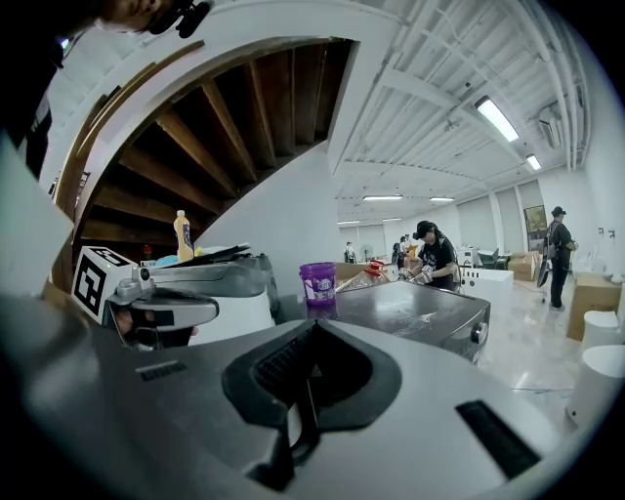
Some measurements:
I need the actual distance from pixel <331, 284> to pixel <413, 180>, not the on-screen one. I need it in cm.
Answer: about 398.7 cm
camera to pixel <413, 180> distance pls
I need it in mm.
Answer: about 3160 mm
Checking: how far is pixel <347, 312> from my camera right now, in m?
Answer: about 0.508 m
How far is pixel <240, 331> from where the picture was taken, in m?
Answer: about 0.369 m
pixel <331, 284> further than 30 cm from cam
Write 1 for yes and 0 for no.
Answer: 1
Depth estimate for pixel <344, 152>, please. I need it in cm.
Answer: about 178.6 cm
